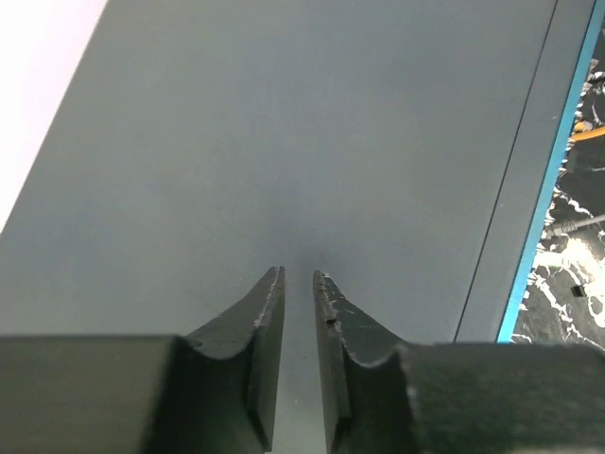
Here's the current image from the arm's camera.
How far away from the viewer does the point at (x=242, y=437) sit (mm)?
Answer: Around 62 millimetres.
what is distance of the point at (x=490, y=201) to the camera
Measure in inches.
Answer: Around 6.5 inches.
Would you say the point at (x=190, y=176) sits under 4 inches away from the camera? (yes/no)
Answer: No.
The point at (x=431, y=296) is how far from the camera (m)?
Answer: Around 0.162 metres.
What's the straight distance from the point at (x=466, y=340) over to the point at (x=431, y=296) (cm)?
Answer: Around 2.3 centimetres.
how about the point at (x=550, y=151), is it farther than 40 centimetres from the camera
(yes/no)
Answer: No.
